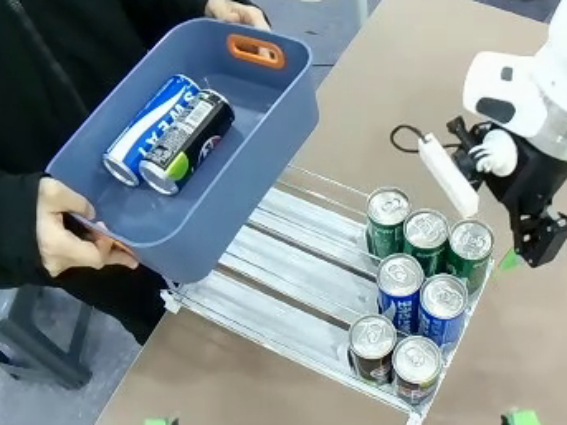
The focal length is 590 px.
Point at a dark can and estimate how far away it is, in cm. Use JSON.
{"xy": [192, 138], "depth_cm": 59.6}
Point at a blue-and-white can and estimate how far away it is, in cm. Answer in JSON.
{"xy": [166, 108], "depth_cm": 61.4}
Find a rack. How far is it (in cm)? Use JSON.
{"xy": [295, 278], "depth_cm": 79.9}
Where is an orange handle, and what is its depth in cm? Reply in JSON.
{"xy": [247, 47], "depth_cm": 64.5}
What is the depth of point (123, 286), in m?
0.877
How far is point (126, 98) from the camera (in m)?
0.611
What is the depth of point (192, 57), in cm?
66.7
